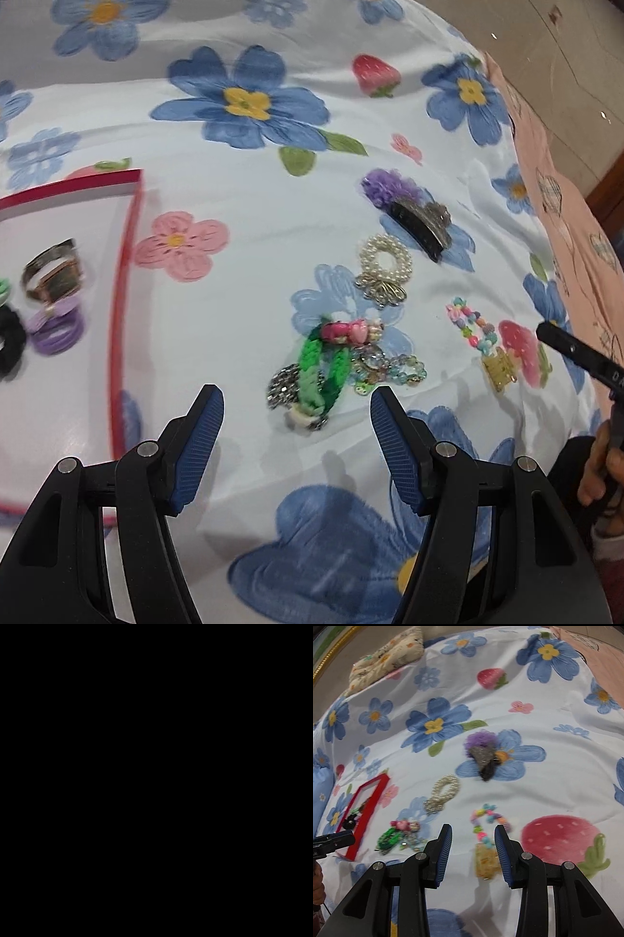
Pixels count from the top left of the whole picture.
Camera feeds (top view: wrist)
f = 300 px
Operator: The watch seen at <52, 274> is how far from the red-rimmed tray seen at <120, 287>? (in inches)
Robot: About 2.4in.
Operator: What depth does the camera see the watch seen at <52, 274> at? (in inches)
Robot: Estimated at 6.0in.
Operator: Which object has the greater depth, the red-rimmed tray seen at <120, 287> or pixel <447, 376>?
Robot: I think pixel <447, 376>.
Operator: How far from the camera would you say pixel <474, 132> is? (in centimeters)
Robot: It's roughly 51.1cm from the lens.
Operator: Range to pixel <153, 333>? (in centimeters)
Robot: Approximately 18.3cm.
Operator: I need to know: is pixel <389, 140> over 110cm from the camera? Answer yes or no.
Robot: No
